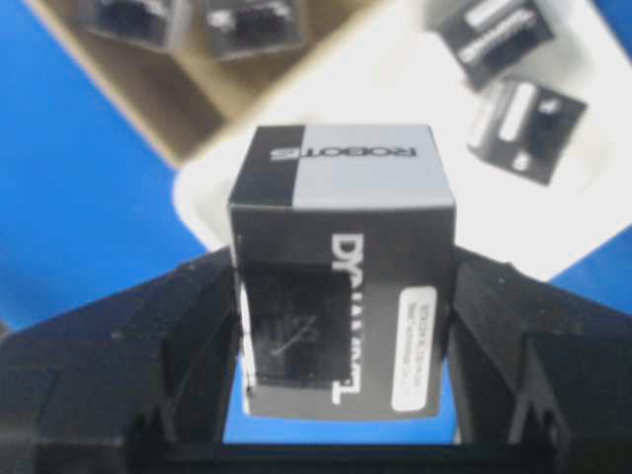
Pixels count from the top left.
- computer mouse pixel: computer mouse not found
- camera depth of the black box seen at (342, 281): 13.1 cm
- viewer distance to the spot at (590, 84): 42.7 cm
